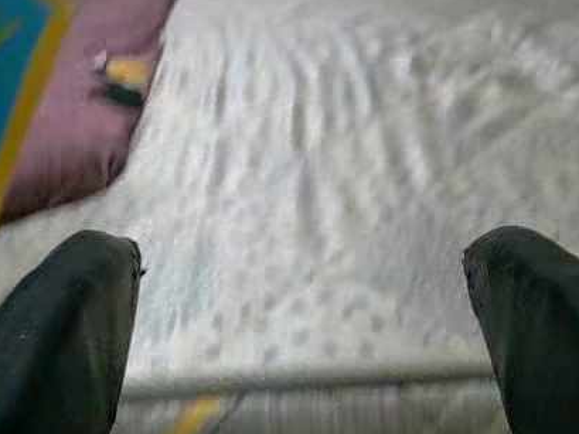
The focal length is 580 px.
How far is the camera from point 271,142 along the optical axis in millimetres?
465

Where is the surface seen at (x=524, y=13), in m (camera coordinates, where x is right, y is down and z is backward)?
(0.307, -0.267, -0.763)

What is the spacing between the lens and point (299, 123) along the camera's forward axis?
1.622ft

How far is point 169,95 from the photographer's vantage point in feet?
1.794

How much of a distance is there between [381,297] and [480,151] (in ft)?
0.633

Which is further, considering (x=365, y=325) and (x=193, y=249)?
(x=193, y=249)

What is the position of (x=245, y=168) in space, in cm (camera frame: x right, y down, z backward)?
(-3.3, -3.6, -42.9)

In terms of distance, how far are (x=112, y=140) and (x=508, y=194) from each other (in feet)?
0.945

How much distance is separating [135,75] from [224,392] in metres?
0.369

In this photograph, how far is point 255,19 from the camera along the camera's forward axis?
2.479 ft

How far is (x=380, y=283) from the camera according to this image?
12.52 inches

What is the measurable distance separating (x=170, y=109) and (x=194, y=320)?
27.7 centimetres

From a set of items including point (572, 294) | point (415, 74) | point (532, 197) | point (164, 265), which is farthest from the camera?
point (415, 74)

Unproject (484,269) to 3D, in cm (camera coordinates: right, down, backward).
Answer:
(3.3, 0.9, -9.9)

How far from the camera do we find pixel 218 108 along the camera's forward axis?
52.1 cm

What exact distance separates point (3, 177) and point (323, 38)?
479 mm

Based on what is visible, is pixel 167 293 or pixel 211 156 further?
pixel 211 156

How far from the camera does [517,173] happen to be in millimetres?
419

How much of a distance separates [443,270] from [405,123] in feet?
0.648

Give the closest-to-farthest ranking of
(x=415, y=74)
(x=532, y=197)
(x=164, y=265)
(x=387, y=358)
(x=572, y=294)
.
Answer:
(x=572, y=294)
(x=387, y=358)
(x=164, y=265)
(x=532, y=197)
(x=415, y=74)

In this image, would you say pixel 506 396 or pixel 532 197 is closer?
pixel 506 396

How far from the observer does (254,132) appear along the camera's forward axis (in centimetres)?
48.0

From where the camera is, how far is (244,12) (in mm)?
790
